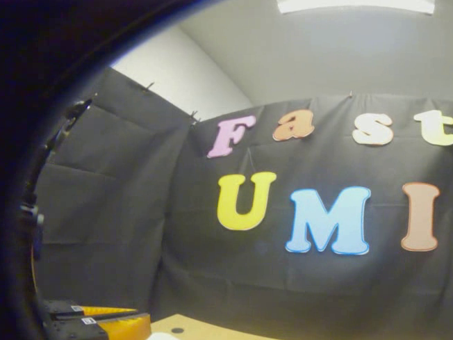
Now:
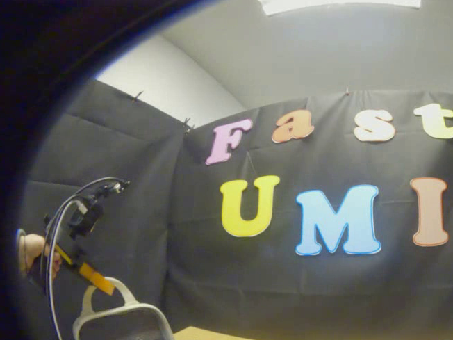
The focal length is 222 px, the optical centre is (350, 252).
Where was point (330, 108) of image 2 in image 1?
[332, 110]
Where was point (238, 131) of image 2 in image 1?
[241, 126]
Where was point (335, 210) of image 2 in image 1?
[327, 210]
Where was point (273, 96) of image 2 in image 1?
[280, 95]
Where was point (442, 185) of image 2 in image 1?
[435, 191]
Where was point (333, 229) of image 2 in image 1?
[324, 228]
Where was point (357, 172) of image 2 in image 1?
[352, 173]
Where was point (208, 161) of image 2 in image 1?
[209, 154]
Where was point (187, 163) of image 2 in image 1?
[189, 155]
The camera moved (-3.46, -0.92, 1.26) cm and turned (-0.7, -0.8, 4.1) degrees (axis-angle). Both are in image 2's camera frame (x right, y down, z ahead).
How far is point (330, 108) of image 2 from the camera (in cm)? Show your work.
Match in image 1: (332, 110)
Lens distortion: too large to triangulate
Estimated depth ≈ 86.9 cm
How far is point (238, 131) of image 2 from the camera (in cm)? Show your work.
Match in image 1: (241, 126)
Lens distortion: too large to triangulate
Estimated depth ≈ 92.4 cm
